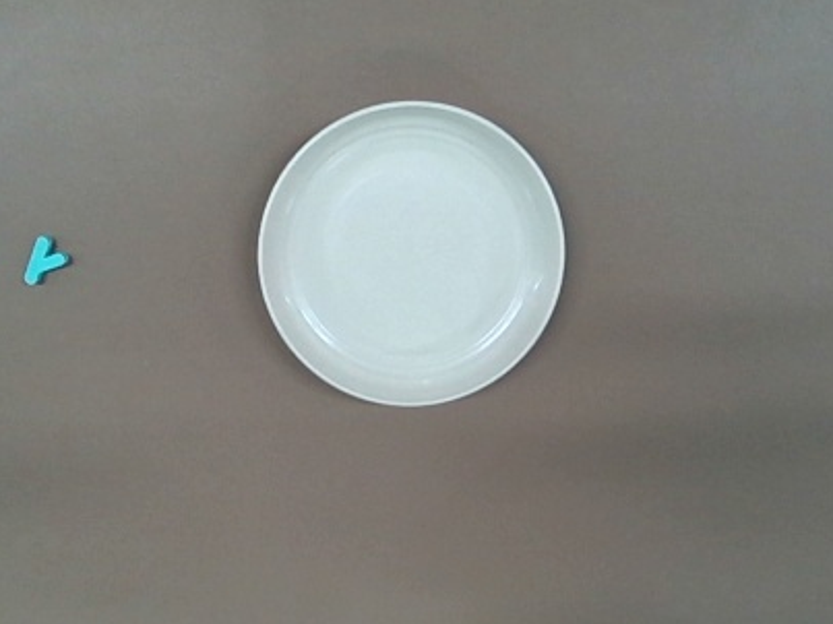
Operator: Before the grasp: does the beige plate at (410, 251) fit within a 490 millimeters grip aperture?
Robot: Yes
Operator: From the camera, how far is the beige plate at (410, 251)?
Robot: I'd say 53.8 centimeters.
